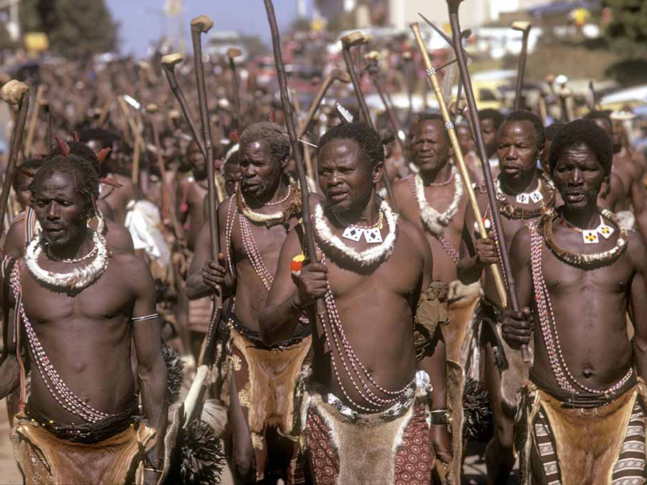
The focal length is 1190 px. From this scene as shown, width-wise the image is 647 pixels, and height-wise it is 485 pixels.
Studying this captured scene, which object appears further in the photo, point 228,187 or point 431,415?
point 228,187

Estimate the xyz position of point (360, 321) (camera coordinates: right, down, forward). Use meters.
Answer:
(0.16, 0.33, 4.95)

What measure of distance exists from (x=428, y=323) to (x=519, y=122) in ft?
6.89

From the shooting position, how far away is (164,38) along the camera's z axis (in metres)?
28.3

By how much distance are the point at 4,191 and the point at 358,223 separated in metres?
1.46

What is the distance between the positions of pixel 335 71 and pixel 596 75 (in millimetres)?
40173

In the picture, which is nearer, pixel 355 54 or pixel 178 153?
pixel 355 54

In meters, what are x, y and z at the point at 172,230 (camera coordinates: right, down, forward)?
(-1.44, -0.11, 11.37)

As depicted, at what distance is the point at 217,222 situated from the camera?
252 inches

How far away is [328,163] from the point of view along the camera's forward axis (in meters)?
4.92

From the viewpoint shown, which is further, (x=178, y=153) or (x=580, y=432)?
(x=178, y=153)

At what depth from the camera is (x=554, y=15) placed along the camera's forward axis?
177ft

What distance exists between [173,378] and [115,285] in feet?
5.14

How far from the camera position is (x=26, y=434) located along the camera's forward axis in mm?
4717

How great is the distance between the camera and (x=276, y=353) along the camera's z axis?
6.30 meters

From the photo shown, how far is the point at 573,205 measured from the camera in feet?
16.8

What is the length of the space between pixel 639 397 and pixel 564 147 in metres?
1.13

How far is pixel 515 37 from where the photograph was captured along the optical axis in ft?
146

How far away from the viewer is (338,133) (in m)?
5.02

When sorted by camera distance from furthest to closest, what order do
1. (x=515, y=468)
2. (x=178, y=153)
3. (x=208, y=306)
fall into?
(x=178, y=153)
(x=208, y=306)
(x=515, y=468)

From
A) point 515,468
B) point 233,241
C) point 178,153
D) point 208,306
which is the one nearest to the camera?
point 233,241

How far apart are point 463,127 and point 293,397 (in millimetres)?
4910

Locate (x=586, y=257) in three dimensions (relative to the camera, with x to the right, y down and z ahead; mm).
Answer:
(1126, 63, 5103)
